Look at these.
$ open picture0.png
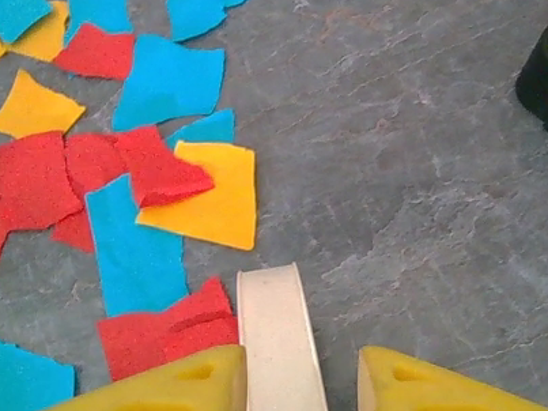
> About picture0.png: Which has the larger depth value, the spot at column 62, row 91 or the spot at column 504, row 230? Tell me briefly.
The spot at column 62, row 91 is further.
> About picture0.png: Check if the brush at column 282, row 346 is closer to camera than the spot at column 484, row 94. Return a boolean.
true
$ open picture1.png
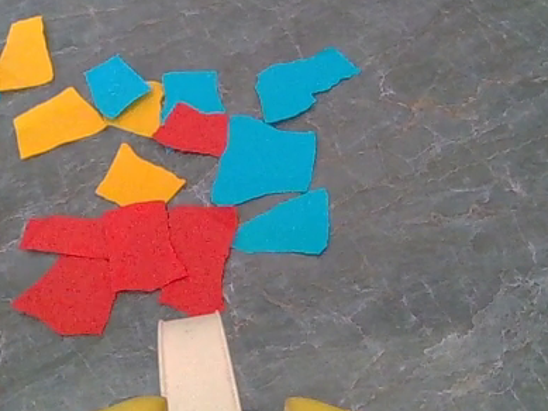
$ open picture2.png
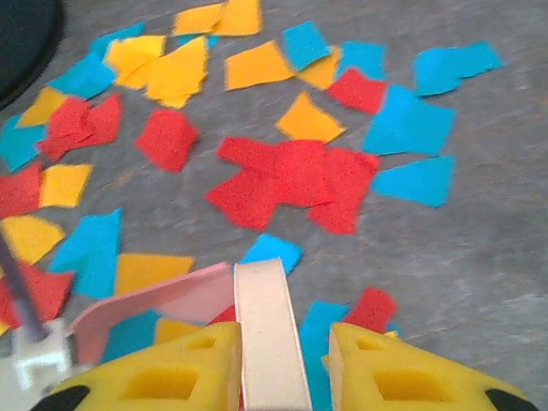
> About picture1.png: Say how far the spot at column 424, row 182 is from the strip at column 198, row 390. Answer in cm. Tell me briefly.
Around 22.6 cm, point to point.
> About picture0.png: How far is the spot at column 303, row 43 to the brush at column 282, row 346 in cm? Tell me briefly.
21.0 cm
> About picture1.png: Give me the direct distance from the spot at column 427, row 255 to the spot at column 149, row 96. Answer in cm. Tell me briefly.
approx 21.6 cm
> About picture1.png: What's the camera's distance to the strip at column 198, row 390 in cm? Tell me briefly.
Maybe 15.8 cm.
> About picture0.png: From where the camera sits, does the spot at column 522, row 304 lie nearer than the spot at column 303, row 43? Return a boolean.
true
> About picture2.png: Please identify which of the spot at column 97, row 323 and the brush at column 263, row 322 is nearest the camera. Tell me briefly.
The brush at column 263, row 322 is nearer the lens.
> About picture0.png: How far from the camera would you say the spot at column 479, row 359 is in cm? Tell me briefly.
I'd say 24.5 cm.
